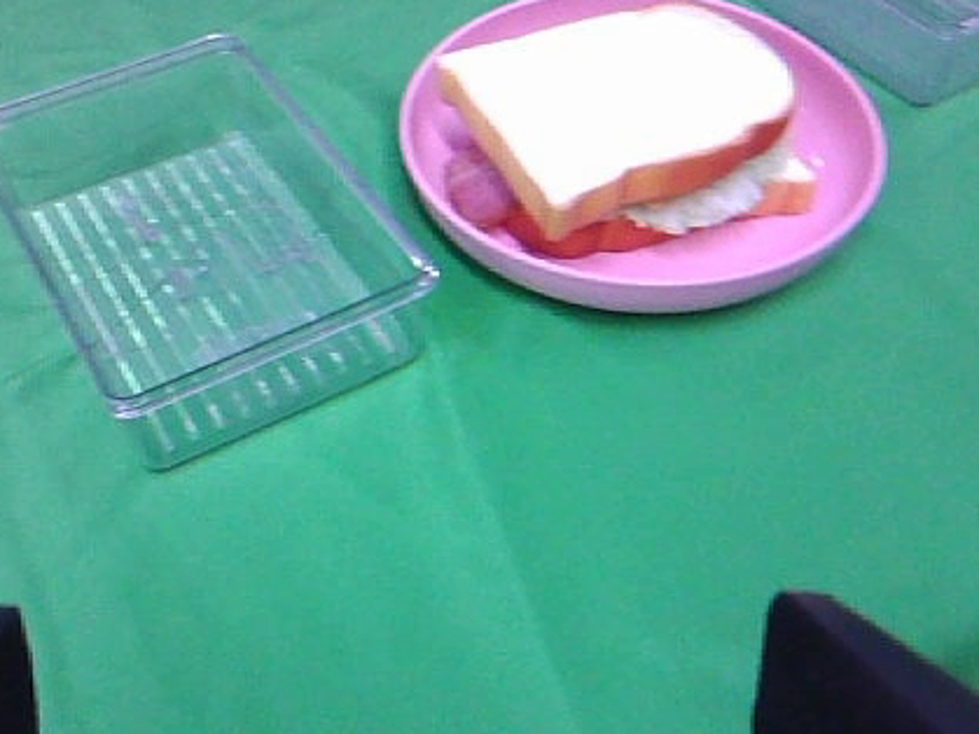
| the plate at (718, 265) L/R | right |
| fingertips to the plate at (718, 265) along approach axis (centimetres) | 37.5 |
